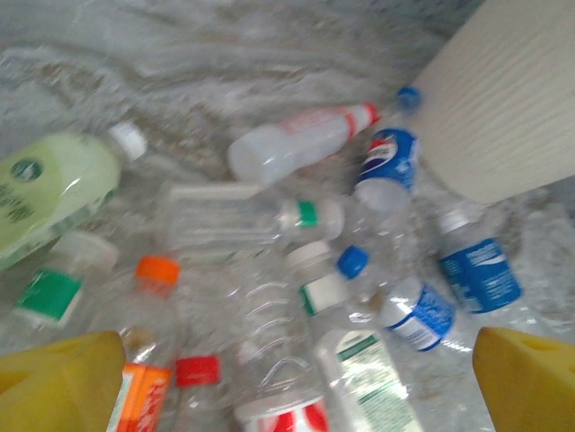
Input: Left or right: which way does the orange-capped bottle at 149,306 travel to reach the Pepsi bottle at 388,162 in this shot?
Output: right
Input: does moving the Pepsi bottle at 388,162 to the orange-capped bottle at 149,306 mean bringing it closer to the camera or farther from the camera?
Output: closer
Input: Ignoring horizontal offset, is the Pepsi bottle at 388,162 down or up from the orange-capped bottle at 149,306 in the frame?
Output: up
